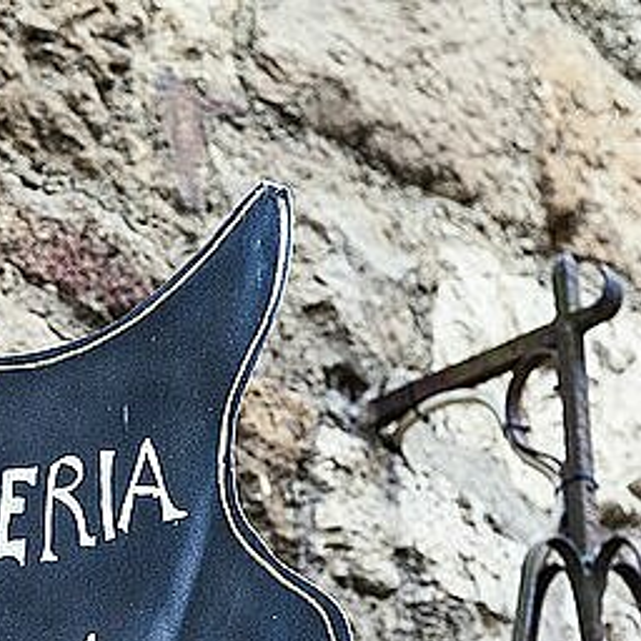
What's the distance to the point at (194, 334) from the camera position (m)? 2.010 metres
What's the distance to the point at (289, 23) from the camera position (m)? 2.852 metres
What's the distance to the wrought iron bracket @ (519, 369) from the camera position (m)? 2.694 metres
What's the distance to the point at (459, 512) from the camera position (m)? 2.785 metres
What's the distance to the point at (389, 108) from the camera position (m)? 2.881 metres
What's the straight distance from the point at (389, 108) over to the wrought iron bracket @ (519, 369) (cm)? 28.4 centimetres
